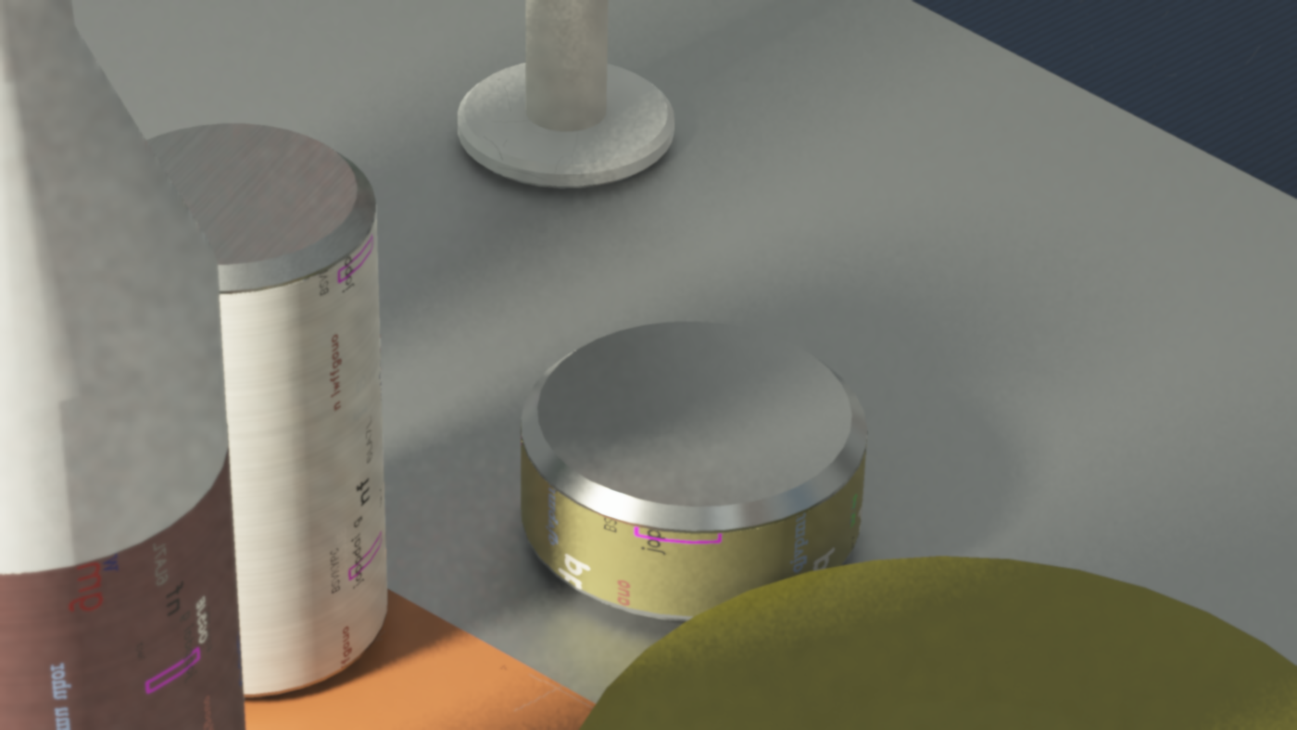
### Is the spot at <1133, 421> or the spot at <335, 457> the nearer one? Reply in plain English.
The spot at <335, 457> is the nearer one.

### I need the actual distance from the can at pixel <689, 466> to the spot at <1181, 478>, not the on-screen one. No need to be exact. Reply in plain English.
roughly 0.14 m

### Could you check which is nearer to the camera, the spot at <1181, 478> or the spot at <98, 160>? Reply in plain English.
The spot at <98, 160>, I think.

